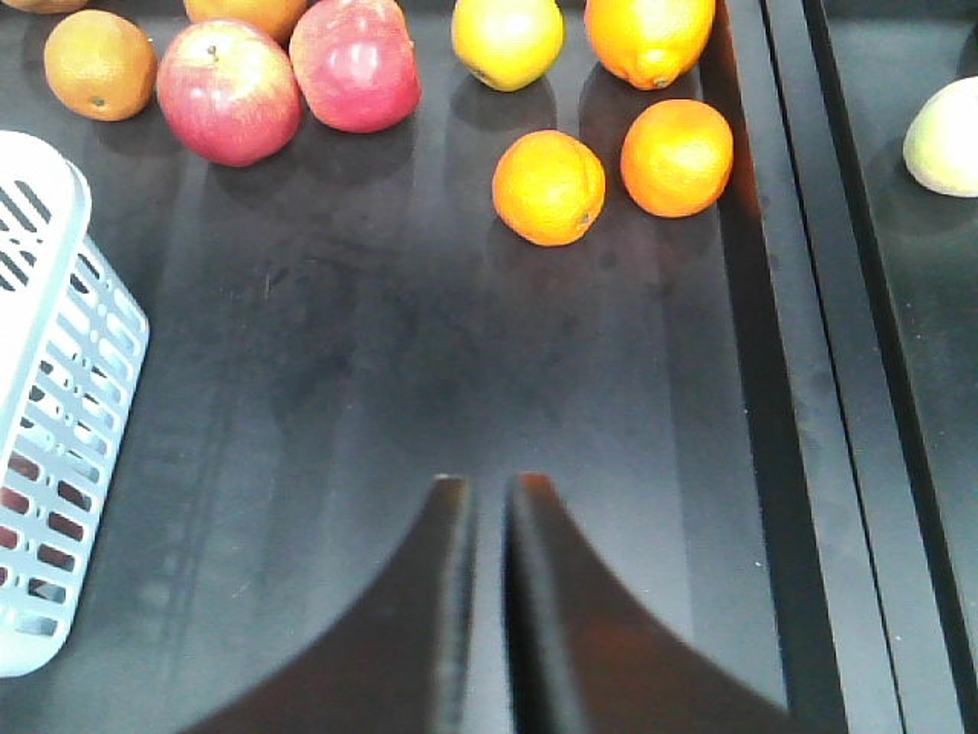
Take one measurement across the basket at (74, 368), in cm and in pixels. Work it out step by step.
Real span ≈ 24.0 cm
Edges: (74, 167), (74, 615)
Apparent span = 615 - 167 = 448 px
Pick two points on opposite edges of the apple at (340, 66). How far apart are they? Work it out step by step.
Real span ≈ 8.3 cm
Edges: (296, 75), (415, 53)
Apparent span = sqrt((415 - 296)^2 + (75 - 53)^2) = 121 px
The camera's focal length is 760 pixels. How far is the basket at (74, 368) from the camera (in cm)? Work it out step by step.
Depth = focal length * real span / apparent span = 760 * 24.0 / 448 = 40.7 cm
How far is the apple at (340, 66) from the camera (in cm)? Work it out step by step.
Depth = focal length * real span / apparent span = 760 * 8.3 / 121 = 52.1 cm
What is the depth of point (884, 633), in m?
0.360
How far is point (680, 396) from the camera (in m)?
0.479
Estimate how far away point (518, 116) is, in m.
0.585
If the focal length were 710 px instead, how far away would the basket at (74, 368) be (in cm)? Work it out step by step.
Depth = focal length * real span / apparent span = 710 * 24.0 / 448 = 38.0 cm
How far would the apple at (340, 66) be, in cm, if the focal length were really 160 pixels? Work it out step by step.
Depth = focal length * real span / apparent span = 160 * 8.3 / 121 = 11.0 cm
